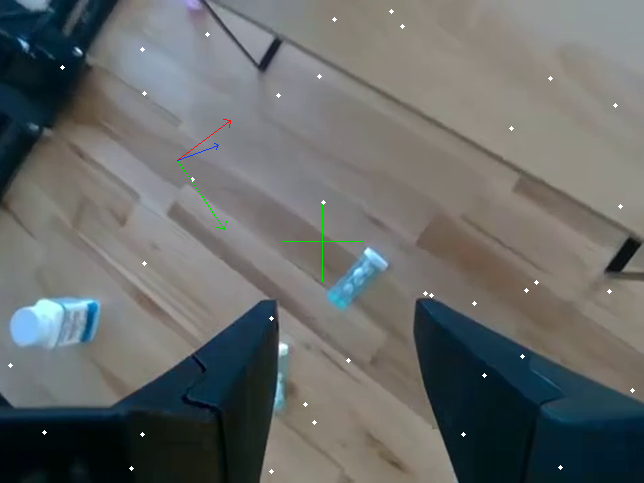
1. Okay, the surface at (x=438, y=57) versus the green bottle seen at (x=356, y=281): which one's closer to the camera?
surface at (x=438, y=57)
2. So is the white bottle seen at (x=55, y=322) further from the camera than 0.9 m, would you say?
No.
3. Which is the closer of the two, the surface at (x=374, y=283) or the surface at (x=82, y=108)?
surface at (x=374, y=283)
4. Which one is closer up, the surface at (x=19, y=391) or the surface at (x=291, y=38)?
surface at (x=291, y=38)
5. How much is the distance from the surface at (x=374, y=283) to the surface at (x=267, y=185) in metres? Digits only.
0.152
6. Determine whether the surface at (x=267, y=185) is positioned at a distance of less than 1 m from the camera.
Yes.
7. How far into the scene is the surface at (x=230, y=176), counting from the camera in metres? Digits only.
0.470
